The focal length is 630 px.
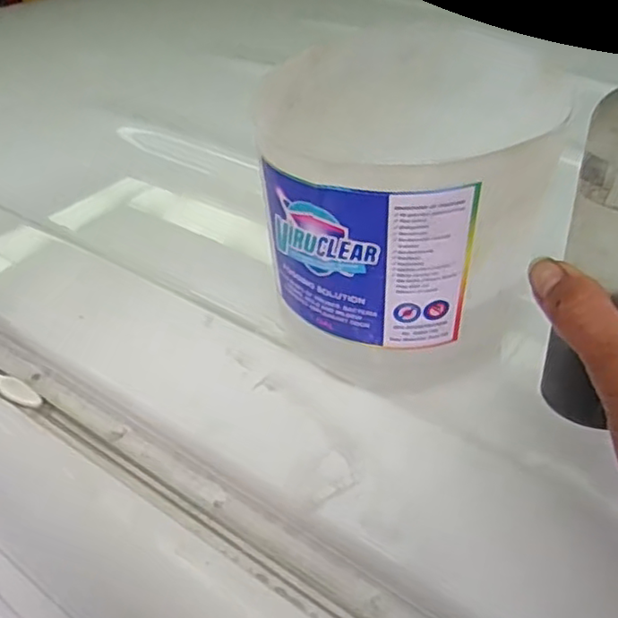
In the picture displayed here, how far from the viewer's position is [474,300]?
32.7cm

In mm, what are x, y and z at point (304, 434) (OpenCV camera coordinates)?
(-2, 71, 358)

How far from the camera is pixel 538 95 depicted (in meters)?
0.34

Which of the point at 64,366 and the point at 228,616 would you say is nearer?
the point at 228,616

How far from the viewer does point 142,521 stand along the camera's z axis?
0.34m

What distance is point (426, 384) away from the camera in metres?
0.38

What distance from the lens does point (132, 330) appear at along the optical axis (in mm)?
436

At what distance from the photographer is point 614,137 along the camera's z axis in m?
0.24

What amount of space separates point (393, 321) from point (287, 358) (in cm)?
10.2

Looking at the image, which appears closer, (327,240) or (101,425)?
(327,240)

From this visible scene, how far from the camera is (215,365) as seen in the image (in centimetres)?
39.9

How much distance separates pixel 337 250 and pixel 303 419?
11.5 centimetres

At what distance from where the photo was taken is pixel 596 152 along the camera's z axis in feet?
0.80

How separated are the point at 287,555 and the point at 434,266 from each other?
6.58 inches

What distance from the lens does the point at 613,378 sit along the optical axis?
237mm

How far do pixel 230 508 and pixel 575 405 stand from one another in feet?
0.62

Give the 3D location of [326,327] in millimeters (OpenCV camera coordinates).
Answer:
(9, 10, 340)

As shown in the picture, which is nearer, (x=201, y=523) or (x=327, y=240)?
(x=327, y=240)

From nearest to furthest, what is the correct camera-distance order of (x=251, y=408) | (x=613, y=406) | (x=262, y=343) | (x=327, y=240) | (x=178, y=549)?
1. (x=613, y=406)
2. (x=327, y=240)
3. (x=178, y=549)
4. (x=251, y=408)
5. (x=262, y=343)

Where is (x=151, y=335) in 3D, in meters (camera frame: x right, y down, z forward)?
(-0.107, 0.018, 0.431)

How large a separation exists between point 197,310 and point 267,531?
6.38 inches

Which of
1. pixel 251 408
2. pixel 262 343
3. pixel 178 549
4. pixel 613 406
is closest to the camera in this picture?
pixel 613 406
